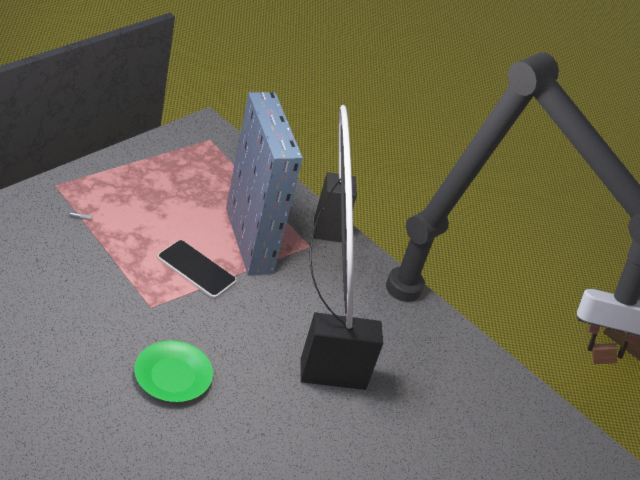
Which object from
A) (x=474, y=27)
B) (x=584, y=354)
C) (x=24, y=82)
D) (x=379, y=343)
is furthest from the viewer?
(x=474, y=27)

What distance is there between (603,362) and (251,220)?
733mm

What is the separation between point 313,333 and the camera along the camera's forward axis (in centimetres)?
194.9

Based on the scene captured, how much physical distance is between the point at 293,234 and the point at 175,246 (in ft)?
0.873

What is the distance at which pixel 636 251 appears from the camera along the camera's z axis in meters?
1.824

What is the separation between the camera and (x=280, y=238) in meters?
2.148

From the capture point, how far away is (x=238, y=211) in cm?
223.9

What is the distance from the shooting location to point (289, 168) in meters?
2.019

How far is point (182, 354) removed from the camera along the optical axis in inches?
78.89

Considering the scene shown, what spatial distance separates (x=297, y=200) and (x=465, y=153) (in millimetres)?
544

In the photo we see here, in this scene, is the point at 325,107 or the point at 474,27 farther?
the point at 474,27

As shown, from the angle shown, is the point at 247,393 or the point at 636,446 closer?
the point at 247,393

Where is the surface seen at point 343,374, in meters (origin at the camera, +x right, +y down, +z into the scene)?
(0.044, 0.252, 2.009)

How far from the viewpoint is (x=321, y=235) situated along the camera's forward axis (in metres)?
2.316

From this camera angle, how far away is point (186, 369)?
198.7cm

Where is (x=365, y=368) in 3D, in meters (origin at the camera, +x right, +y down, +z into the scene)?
(0.085, 0.239, 1.999)

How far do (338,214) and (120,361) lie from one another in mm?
577
